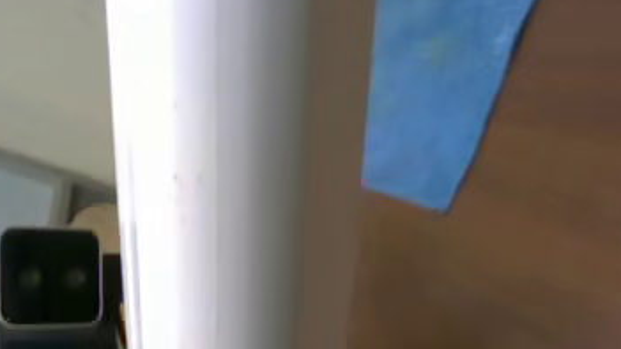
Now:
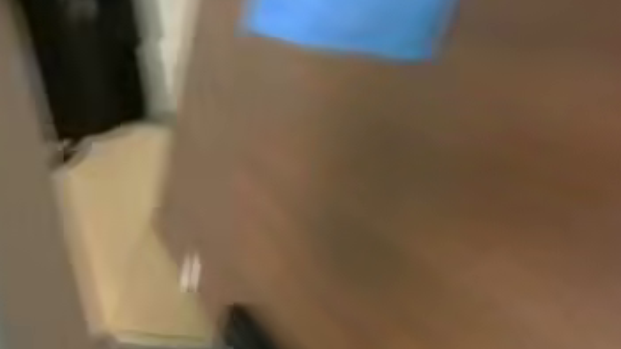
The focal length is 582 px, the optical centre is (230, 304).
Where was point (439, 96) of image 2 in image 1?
[446, 247]
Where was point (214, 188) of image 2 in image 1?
hidden
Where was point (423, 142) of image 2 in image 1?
[429, 286]
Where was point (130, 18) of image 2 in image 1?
moved
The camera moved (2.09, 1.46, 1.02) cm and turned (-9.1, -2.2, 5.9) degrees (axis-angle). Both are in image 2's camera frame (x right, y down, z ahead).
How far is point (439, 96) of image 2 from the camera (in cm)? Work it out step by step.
Match in image 1: (446, 247)
Lens distortion: small
Corrected for the turn = (446, 247) rotated by (9.1, 2.2, -5.9) degrees = (467, 125)
Disparity in y = 125 - 96 = 29 px
Pixels from centre = 125 - 304 = -179 px
Depth = (focal length * move down - pixels from centre * move ahead) / disparity = (582 * 1.46 - (-179) * 1.02) / 29 = (849.72 - (-182.58)) / 29 = 1032.3 / 29 = 35.6 cm
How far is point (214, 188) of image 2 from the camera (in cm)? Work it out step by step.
Match in image 1: hidden, so can't triangulate
Estimated depth ~ 66.9 cm
